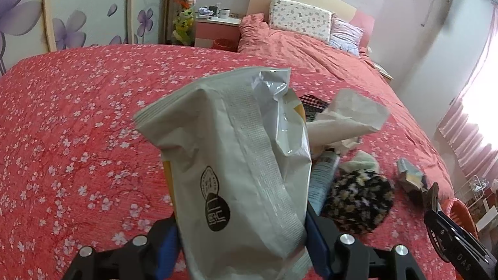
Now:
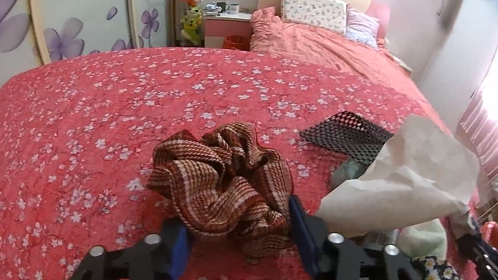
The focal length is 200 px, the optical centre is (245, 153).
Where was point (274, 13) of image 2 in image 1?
[262, 20]
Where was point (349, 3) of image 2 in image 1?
[335, 12]
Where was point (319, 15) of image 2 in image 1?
[304, 22]
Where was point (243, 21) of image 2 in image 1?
[233, 26]
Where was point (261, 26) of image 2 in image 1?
[249, 31]
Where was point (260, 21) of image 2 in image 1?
[248, 26]
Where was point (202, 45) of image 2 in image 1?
[193, 46]
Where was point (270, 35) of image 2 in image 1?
[257, 40]
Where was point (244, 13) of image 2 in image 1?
[234, 18]
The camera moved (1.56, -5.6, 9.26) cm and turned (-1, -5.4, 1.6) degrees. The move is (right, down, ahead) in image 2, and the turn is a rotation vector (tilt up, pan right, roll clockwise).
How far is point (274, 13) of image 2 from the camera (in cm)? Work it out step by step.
In image 1: (262, 20)
Lens distortion: too large to triangulate
Depth by eye: about 143.6 cm
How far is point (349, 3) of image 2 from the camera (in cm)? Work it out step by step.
In image 1: (335, 12)
Lens distortion: too large to triangulate
Depth by eye: about 138.5 cm
